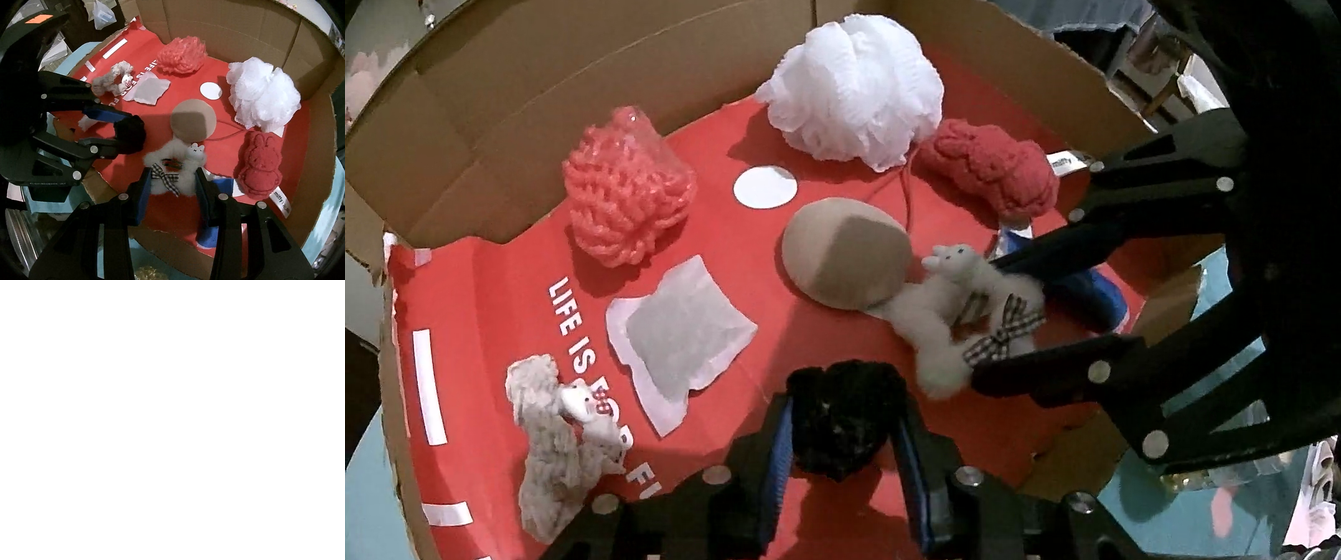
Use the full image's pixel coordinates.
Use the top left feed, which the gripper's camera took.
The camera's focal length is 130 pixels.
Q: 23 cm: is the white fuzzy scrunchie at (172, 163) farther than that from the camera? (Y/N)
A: N
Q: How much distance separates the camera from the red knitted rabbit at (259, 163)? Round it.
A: 10 cm
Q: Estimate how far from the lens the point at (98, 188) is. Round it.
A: 12 cm
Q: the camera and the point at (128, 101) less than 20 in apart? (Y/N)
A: Y
